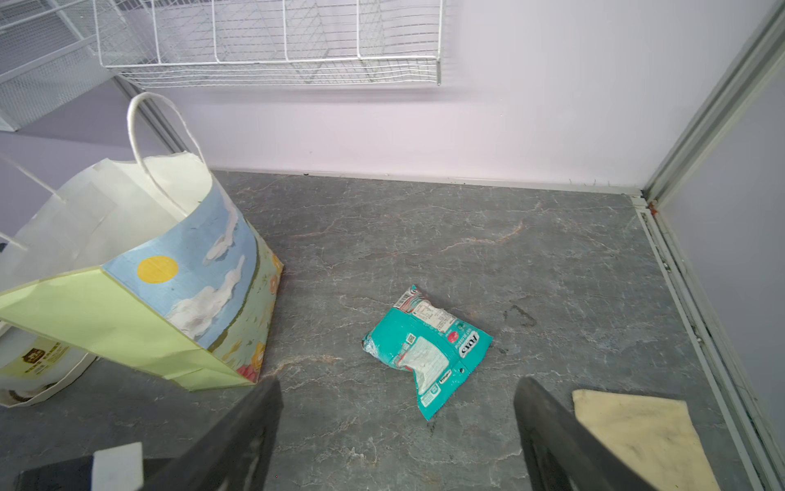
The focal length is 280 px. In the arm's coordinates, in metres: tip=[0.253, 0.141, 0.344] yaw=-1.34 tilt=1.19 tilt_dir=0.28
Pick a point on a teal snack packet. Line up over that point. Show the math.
Teal snack packet: pixel (421, 340)
Where the gripper would land: (426, 467)
Error right in the image ~ 0.004 m
Error up in the image ~ 0.130 m
Image right, in the arm's axes = (cos(yaw), sin(yaw)) = (cos(-1.34), sin(-1.34)) = (0.229, -0.973)
Image up, in the arm's axes = (-sin(yaw), cos(yaw)) = (0.973, 0.229)
Move = error right * image right + error up * image up = 0.004 * (0.229, -0.973) + 0.130 * (0.973, 0.229) = (0.127, 0.026) m
Target = tip + move = (0.253, 0.141) + (0.127, 0.026) = (0.380, 0.167) m
Length of the move = sqrt(0.127**2 + 0.026**2) = 0.130 m
Lined up already (within 0.02 m)? 0.130 >= 0.02, so no
